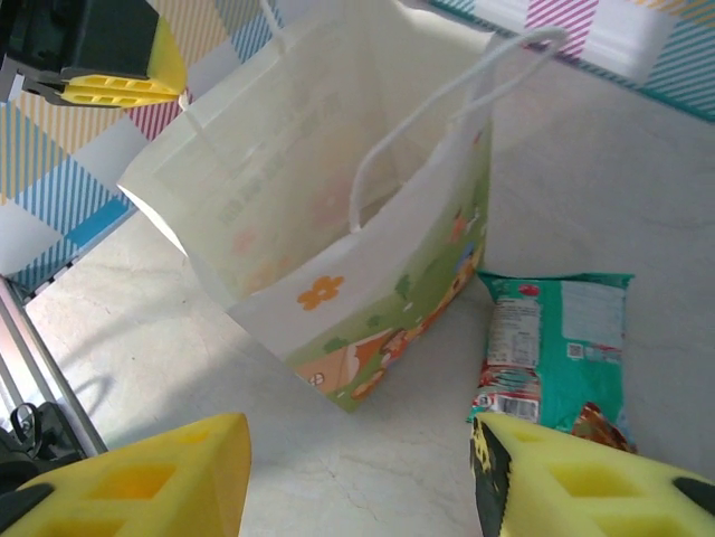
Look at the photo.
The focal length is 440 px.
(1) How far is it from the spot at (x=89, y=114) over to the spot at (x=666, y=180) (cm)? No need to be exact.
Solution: 67 centimeters
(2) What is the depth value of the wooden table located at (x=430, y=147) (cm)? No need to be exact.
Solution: Not in view
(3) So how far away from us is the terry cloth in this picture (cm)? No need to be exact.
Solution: Not in view
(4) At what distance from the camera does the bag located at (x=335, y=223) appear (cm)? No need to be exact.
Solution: 44 centimeters
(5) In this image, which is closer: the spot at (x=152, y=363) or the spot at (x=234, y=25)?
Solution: The spot at (x=152, y=363)
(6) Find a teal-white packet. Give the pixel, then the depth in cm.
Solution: (x=560, y=335), 37 centimeters
